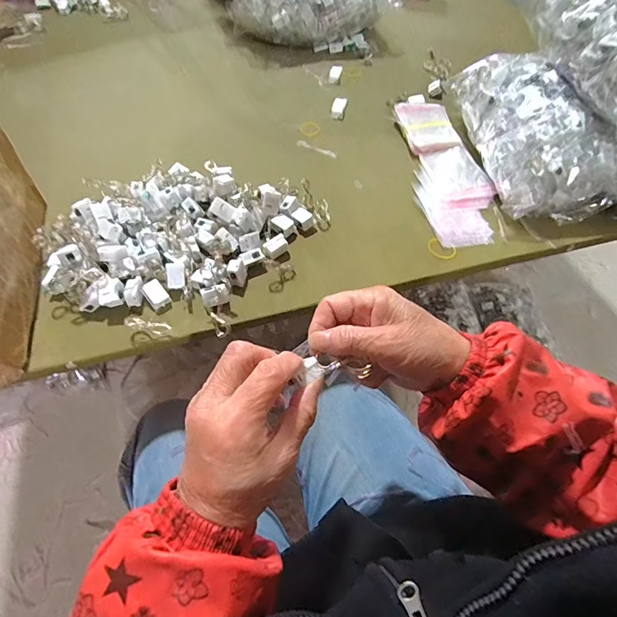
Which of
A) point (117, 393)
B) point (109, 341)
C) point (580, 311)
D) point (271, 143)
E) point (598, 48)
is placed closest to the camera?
point (109, 341)

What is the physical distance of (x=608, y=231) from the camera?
1.689 ft

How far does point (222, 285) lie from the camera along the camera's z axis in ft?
1.320

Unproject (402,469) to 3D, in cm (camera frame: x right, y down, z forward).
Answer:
(9.9, 17.0, 42.1)

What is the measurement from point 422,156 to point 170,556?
56.2cm

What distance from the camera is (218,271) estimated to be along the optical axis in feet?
1.400

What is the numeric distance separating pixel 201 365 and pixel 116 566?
2.533ft

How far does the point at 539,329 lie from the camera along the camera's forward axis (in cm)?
94.2

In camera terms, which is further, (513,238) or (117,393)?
(117,393)

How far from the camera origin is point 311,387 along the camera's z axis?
0.251m

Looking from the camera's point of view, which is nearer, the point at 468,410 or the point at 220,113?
the point at 468,410

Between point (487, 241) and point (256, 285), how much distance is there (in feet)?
0.923

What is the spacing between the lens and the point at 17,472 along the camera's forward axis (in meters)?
0.865

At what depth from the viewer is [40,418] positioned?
3.044ft

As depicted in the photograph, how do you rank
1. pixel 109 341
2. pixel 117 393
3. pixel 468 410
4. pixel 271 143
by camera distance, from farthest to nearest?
pixel 117 393 > pixel 271 143 > pixel 109 341 > pixel 468 410

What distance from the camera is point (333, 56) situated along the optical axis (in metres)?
0.760

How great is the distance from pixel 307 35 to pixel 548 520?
32.37 inches

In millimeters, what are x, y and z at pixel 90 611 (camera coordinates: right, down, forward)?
(-113, 158, 208)

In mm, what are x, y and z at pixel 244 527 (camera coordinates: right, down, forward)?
(-36, 122, 223)

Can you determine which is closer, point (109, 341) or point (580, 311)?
point (109, 341)

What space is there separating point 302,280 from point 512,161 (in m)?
0.299

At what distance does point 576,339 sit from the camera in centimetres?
107.1

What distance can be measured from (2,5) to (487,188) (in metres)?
1.071
